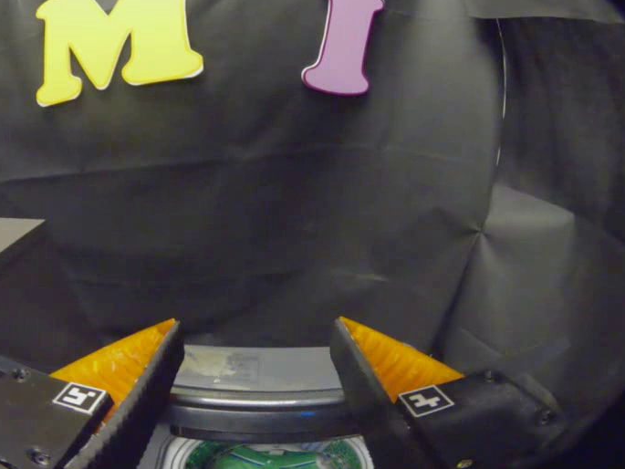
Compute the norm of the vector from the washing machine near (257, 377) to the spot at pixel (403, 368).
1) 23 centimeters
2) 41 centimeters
1
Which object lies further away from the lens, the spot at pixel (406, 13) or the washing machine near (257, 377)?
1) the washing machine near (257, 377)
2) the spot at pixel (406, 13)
2
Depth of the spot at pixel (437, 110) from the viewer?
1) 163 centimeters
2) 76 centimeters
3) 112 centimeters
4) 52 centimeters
4
